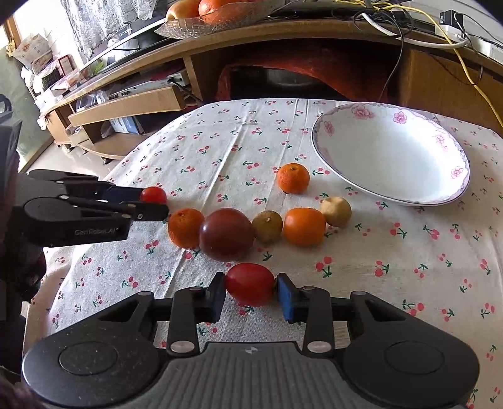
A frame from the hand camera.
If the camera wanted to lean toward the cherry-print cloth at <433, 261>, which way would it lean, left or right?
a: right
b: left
a

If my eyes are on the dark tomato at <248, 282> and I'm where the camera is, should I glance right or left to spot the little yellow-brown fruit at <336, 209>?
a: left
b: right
b

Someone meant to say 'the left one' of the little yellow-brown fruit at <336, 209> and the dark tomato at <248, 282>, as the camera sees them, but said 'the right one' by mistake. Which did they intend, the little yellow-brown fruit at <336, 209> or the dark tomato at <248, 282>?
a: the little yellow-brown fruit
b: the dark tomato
b

